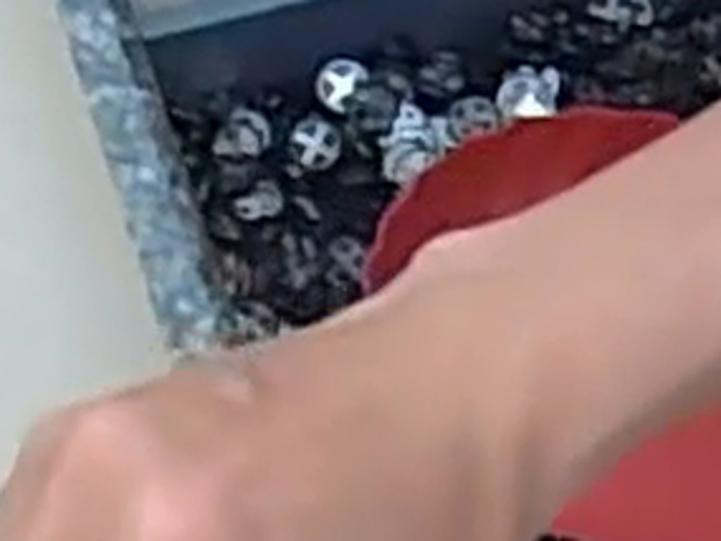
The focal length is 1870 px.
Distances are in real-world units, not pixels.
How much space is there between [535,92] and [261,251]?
0.164 m

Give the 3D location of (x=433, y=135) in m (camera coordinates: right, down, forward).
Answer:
(0.036, -0.068, 0.951)

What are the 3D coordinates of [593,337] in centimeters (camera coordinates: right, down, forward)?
(3.7, 1.1, 30.9)

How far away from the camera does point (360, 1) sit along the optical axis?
0.959 m

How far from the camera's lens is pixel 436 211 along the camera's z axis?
0.881m

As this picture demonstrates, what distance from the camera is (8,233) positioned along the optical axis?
0.390 m

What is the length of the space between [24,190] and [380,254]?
49.2 cm

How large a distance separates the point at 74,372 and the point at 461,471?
109 millimetres

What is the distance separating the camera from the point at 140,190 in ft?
1.305

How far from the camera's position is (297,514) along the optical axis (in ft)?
0.870

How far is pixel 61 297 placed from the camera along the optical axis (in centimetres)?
38.2

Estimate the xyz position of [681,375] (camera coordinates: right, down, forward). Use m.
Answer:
(0.052, 0.017, 0.315)

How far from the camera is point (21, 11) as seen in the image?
429mm

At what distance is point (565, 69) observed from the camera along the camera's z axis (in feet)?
3.187

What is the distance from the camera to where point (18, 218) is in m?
0.393

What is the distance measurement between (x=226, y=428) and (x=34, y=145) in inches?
5.83

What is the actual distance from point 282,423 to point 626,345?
64 mm
